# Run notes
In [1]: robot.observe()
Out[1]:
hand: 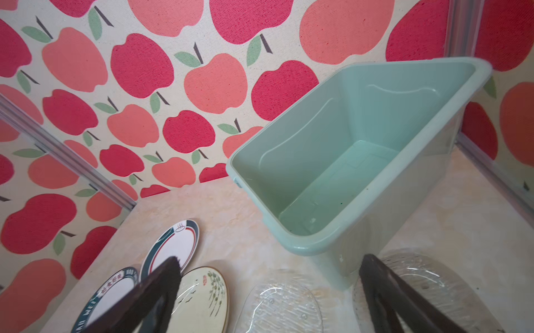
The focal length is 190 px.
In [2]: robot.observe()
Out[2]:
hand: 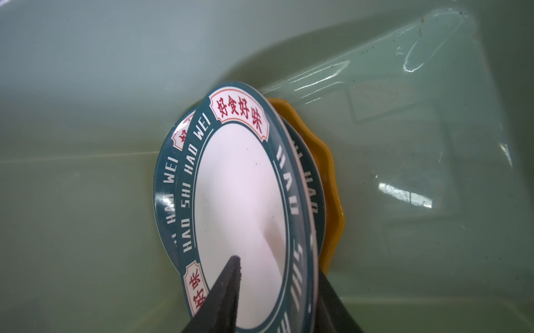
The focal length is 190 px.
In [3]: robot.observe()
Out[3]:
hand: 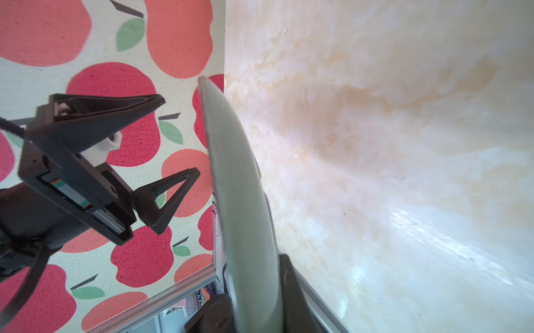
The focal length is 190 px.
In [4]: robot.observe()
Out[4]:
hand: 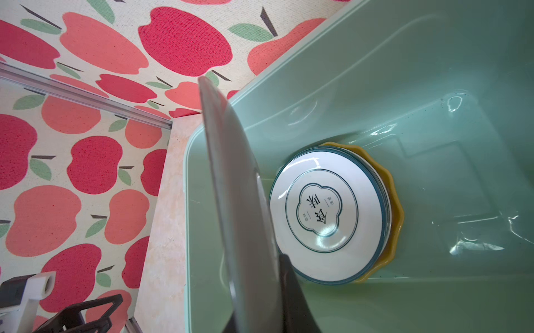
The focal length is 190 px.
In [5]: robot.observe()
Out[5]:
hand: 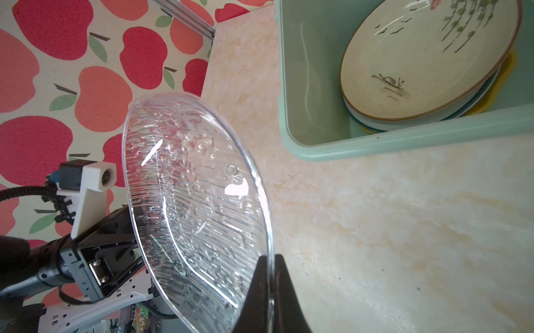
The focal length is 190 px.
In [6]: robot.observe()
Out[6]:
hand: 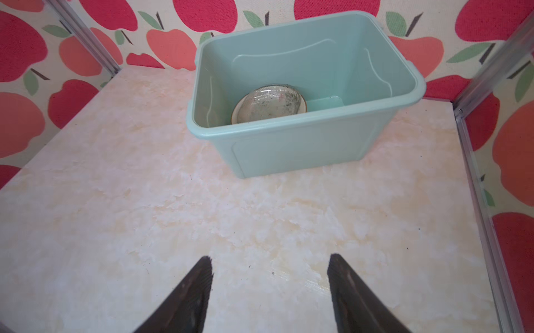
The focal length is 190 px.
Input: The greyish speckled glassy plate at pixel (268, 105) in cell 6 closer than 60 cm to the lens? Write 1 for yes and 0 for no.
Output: 1
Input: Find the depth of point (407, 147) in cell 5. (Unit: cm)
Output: 13.7 cm from the camera.
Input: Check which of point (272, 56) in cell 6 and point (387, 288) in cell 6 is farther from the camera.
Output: It's point (272, 56) in cell 6.
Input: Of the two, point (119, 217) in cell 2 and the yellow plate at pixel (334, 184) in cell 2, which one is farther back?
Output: The more distant is point (119, 217) in cell 2.
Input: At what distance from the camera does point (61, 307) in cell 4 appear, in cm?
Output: Roughly 57.8 cm.
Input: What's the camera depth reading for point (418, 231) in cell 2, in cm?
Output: Close to 14.7 cm.
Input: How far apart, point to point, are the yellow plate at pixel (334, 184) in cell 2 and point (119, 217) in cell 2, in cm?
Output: I'd say 19.8 cm.
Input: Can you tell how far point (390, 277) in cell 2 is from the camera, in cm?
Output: 15.5 cm or so.
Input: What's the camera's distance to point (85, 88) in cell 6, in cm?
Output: 70.4 cm.
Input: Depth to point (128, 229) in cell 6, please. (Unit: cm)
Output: That's 41.1 cm.
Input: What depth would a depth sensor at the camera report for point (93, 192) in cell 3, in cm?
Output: Depth: 14.5 cm.
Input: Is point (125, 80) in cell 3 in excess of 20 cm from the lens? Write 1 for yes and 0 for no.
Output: 1
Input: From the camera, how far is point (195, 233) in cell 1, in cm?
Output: 53.2 cm, roughly.
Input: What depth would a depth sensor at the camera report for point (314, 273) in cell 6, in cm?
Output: Close to 33.2 cm.
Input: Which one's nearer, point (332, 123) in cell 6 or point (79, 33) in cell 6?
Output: Point (332, 123) in cell 6, I think.
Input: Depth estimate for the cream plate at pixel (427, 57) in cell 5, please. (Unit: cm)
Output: Maybe 24.1 cm.
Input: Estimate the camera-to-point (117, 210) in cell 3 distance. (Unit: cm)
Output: It's roughly 18.1 cm from the lens.
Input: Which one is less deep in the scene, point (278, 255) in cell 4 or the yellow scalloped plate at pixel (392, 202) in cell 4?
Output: The nearer one is point (278, 255) in cell 4.
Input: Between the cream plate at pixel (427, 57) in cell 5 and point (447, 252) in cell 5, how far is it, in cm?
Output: That's roughly 24.4 cm.
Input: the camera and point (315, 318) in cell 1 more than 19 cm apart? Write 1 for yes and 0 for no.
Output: 1
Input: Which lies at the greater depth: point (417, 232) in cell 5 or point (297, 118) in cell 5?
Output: Point (417, 232) in cell 5 lies farther out.
